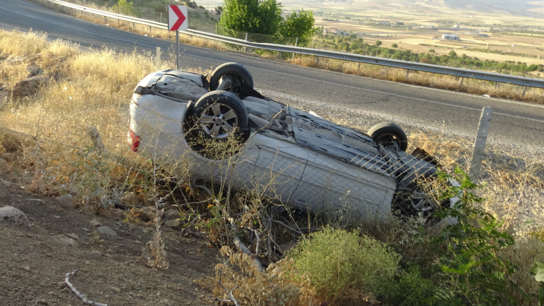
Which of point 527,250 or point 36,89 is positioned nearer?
point 527,250

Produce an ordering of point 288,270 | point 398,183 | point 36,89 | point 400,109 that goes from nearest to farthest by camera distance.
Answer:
1. point 288,270
2. point 398,183
3. point 36,89
4. point 400,109

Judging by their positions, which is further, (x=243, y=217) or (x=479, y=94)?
(x=479, y=94)

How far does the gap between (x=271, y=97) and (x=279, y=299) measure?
7901 mm

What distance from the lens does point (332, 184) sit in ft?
14.8

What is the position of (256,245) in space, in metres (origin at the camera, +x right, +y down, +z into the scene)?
(-0.15, 0.91, 3.83)

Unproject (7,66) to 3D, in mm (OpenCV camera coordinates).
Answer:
(-6920, -2259, 10133)

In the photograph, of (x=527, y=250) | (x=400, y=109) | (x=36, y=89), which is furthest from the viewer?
(x=400, y=109)

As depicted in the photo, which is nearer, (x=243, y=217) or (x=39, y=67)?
(x=243, y=217)

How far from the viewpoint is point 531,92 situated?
12555 millimetres

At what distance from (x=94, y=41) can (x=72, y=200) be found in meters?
15.2

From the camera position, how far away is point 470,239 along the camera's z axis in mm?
3477

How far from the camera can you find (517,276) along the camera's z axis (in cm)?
372

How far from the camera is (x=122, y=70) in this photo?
9.85 m

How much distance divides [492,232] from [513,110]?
9.22 metres

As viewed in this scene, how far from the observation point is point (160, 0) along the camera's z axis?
4656 cm

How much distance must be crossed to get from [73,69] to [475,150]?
32.2 ft

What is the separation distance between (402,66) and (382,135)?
30.8 ft

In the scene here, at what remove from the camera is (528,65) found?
166 ft

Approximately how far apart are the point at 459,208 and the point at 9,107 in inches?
291

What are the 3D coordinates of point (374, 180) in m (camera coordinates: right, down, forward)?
(1.18, 0.32, 4.47)

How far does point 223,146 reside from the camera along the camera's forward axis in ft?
13.8

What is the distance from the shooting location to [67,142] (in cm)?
486
